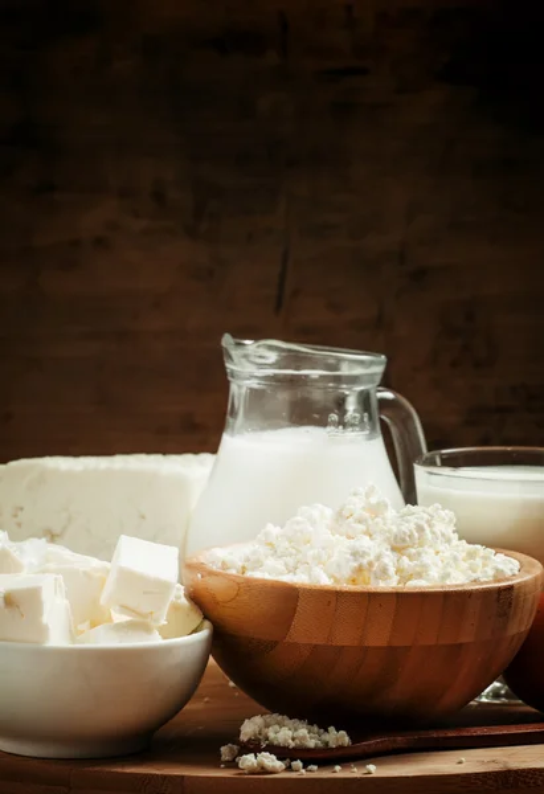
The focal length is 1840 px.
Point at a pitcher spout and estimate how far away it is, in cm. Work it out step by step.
Position in the image: (299, 360)
Edge pixels: (223, 351), (384, 367)
Size in the image = √((384 − 223)² + (367 − 351)²) = 162 px
True size ≈ 8.0 cm
Distance from the camera = focal length × true size / size in the image = 1840 × 8.0 / 162 = 90.9 cm
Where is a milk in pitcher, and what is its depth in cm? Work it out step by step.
Position in the image: (283, 479)
Edge pixels: (196, 508), (384, 447)
Size in the image = √((384 − 196)² + (508 − 447)²) = 198 px
True size ≈ 9.6 cm
Distance from the camera = focal length × true size / size in the image = 1840 × 9.6 / 198 = 89.2 cm
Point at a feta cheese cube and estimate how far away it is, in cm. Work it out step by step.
Position in the image: (142, 578)
Edge pixels: (134, 617), (148, 541)
Size in the image = √((148 − 134)² + (617 − 541)²) = 77 px
True size ≈ 3.1 cm
Distance from the camera = focal length × true size / size in the image = 1840 × 3.1 / 77 = 74.1 cm
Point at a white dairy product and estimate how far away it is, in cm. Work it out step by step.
Position in the image: (365, 547)
Edge pixels: (212, 549), (516, 563)
Size in the image = √((516 − 212)² + (563 − 549)²) = 304 px
True size ≈ 12.7 cm
Distance from the camera = focal length × true size / size in the image = 1840 × 12.7 / 304 = 76.9 cm
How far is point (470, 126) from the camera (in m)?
1.174
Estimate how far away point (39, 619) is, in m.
0.720
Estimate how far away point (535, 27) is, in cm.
116.5
